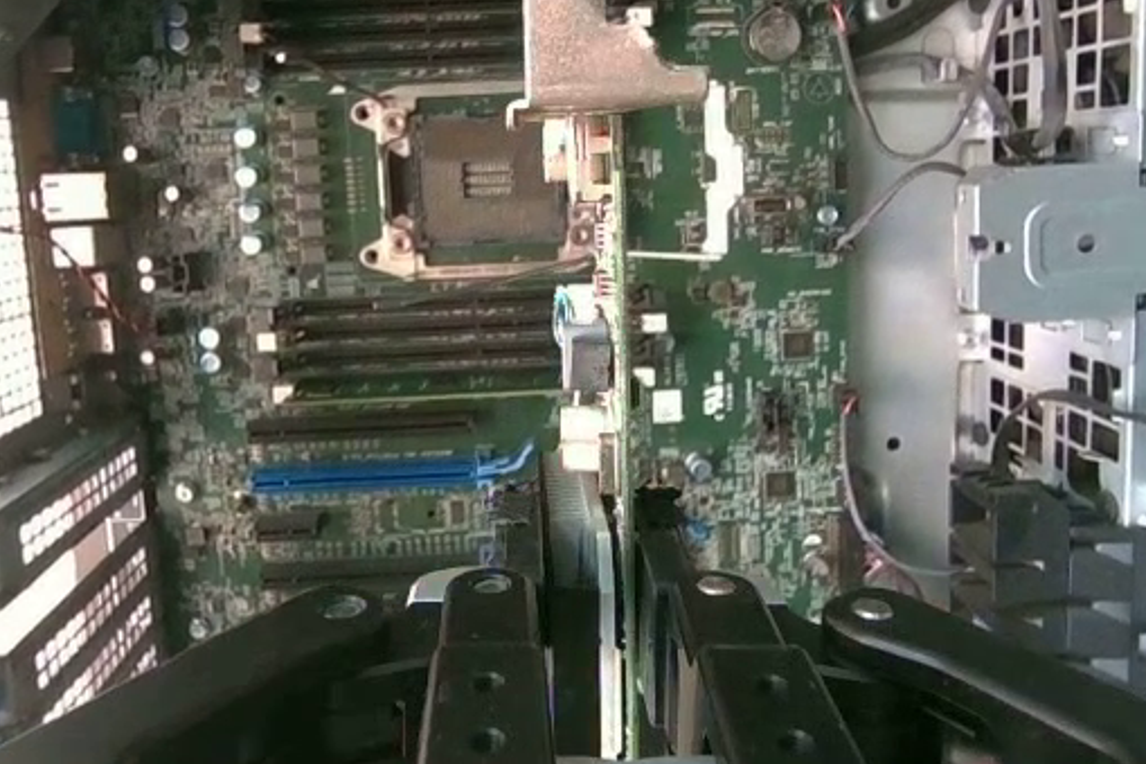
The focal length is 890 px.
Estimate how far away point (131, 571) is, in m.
0.336
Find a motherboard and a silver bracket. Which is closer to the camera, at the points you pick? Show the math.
Motherboard: at (413, 296), depth ≈ 35.1 cm
Silver bracket: at (1059, 242), depth ≈ 27.6 cm
Depths: 27.6 < 35.1
Answer: silver bracket
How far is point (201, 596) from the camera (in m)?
0.365
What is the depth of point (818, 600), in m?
0.371
